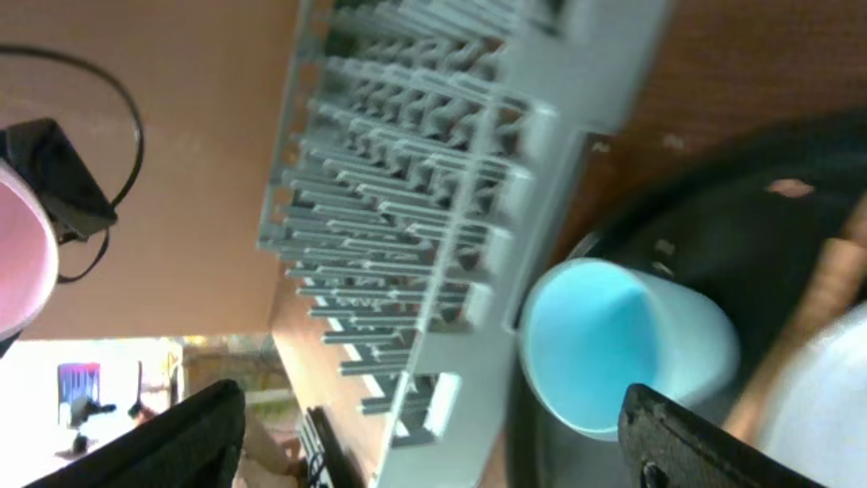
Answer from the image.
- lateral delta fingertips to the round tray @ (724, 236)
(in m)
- Right by 0.154 m.
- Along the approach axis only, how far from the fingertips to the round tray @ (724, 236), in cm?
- 13.9 cm.
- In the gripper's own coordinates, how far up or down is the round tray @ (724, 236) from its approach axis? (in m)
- Down by 0.021 m.
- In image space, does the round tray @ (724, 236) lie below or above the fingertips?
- Above.
